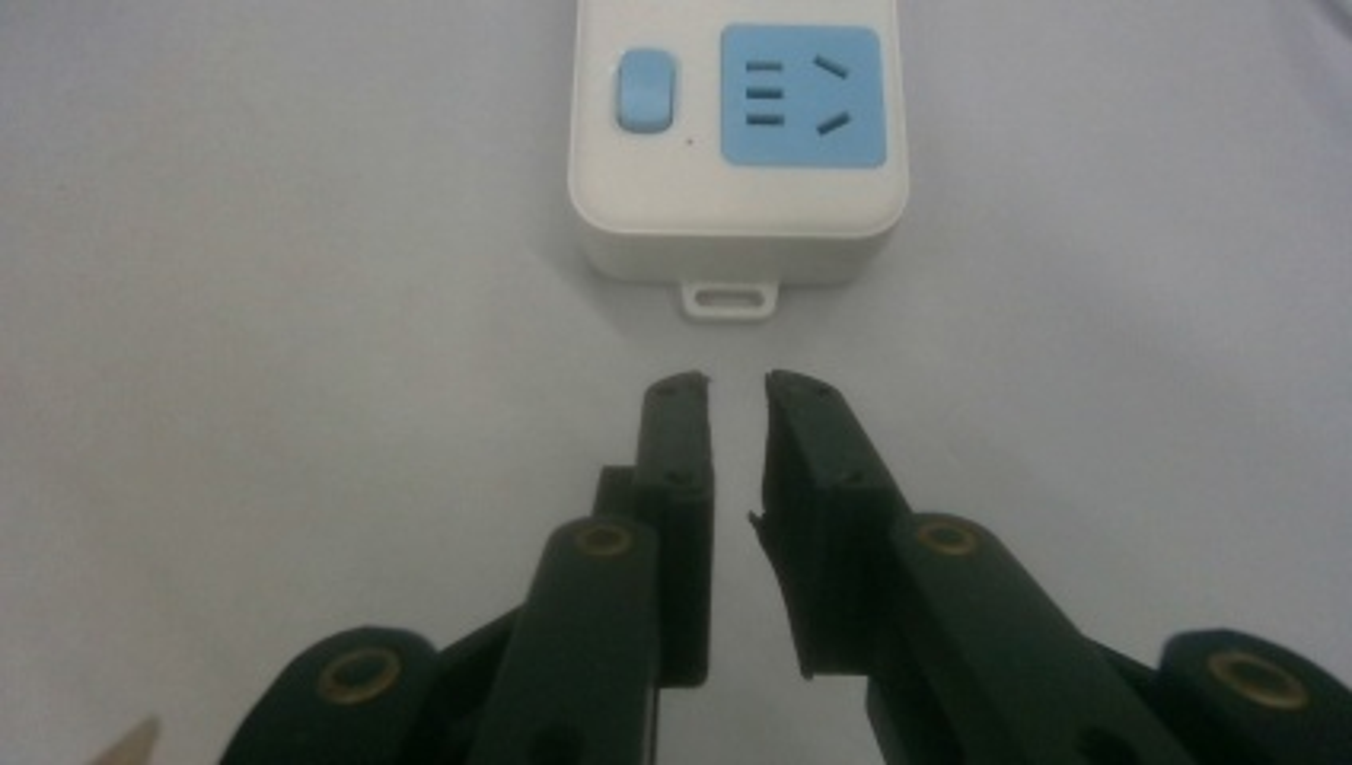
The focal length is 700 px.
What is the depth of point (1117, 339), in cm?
16.5
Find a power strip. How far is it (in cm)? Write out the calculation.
Pixel: (738, 176)
Edge pixels: (572, 159), (907, 159)
Apparent size = 907 - 572 = 335 px
Physical size ≈ 6.9 cm
Distance = focal length * physical size / apparent size = 700 * 6.9 / 335 = 14.4 cm
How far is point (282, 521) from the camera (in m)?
0.15
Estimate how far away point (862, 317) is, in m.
0.17
